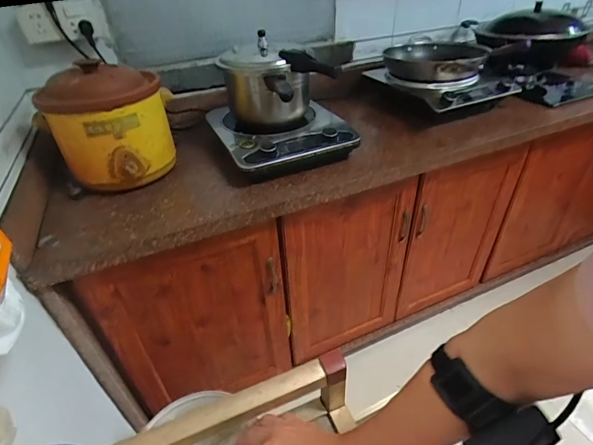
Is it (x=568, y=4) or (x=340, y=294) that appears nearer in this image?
(x=340, y=294)

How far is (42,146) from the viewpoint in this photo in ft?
2.727

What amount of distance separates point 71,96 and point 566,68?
1.687m

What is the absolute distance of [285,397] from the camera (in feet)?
1.417

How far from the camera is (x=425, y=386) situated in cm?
33.8

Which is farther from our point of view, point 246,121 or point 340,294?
point 340,294

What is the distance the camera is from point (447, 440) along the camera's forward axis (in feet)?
1.094

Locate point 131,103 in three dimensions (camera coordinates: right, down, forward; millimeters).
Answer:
(-331, -239, 729)

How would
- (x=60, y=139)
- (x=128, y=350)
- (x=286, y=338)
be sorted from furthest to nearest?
(x=286, y=338) > (x=128, y=350) > (x=60, y=139)

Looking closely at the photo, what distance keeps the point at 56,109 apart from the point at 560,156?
1460 mm

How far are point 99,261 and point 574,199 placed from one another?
162.6cm

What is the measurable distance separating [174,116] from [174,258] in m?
0.539

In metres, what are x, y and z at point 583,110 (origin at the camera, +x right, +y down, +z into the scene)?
(0.895, -0.348, 1.134)

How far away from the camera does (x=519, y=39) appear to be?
112.9cm

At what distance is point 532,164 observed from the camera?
1187 mm

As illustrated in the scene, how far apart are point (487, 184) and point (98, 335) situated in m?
1.144

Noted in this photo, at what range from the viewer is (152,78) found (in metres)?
0.821

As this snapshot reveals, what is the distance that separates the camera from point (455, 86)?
43.71 inches

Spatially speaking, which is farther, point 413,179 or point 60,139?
point 413,179

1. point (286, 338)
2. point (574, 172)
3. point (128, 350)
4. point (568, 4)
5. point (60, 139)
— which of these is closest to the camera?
point (60, 139)

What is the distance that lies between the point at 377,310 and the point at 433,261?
0.252m

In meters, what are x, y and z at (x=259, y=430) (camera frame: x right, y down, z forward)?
(-0.043, 0.240, 0.421)

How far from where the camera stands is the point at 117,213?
76.6 cm
